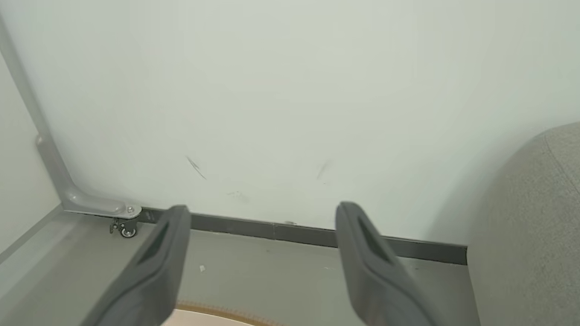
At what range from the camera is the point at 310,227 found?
0.73 m

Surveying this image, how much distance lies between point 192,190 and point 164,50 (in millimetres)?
282

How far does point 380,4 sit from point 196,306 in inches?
18.05

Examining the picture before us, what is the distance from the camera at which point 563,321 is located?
307 millimetres

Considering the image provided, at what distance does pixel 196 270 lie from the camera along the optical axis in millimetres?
706

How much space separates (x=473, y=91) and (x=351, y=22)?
0.616ft

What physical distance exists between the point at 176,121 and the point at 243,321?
15.20 inches

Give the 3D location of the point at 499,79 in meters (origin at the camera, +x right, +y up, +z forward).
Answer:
(0.269, 0.106, 0.521)

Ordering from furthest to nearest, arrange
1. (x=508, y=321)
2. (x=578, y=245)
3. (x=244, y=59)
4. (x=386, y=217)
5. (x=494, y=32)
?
1. (x=386, y=217)
2. (x=244, y=59)
3. (x=494, y=32)
4. (x=508, y=321)
5. (x=578, y=245)

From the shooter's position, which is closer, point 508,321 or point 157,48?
point 508,321

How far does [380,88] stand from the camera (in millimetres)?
561

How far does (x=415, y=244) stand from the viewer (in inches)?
27.16

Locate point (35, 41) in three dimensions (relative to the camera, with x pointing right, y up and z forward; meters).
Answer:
(-0.468, 0.228, 0.643)

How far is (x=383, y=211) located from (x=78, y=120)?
624 millimetres

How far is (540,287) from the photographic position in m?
0.35

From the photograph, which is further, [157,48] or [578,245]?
[157,48]

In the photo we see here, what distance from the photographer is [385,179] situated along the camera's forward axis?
636 millimetres

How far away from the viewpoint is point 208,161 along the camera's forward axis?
27.54 inches

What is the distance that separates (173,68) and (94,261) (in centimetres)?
45.4

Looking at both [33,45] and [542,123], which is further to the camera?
[33,45]

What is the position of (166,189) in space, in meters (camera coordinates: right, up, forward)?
(-0.263, -0.056, 0.760)

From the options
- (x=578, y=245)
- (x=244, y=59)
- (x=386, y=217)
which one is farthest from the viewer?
(x=386, y=217)

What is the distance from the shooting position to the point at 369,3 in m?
0.51
